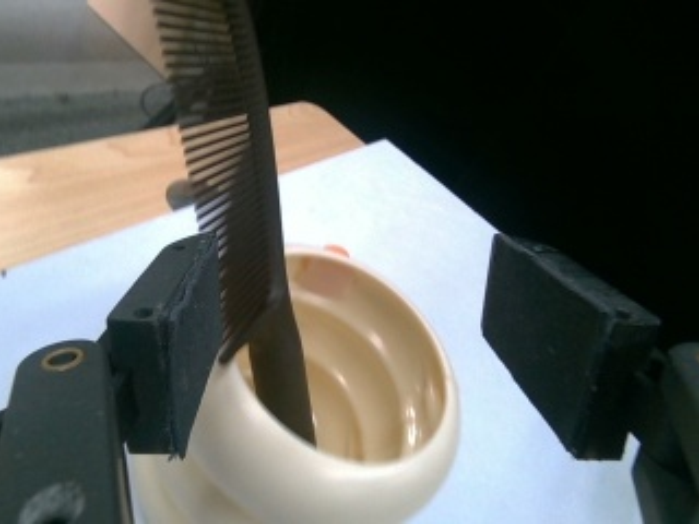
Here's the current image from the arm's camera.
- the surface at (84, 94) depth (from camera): 55.4 inches
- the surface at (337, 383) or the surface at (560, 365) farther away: The surface at (337, 383)
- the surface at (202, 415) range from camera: 4.9 inches
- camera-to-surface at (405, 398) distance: 7.2 inches
